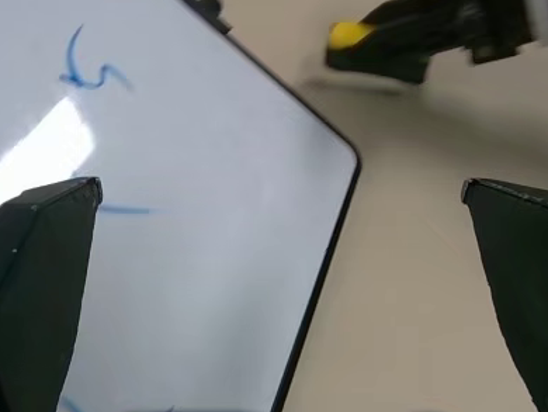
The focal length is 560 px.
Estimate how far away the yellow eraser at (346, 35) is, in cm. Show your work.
Real size ≈ 2.6 cm
Edges: (329, 35), (367, 35)
Apparent size = 367 − 329 = 38 px
Depth = focal length × real size / apparent size = 560 × 2.6 / 38 = 38.3 cm
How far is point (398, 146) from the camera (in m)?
0.351
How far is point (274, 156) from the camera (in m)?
0.282
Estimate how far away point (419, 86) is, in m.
0.401
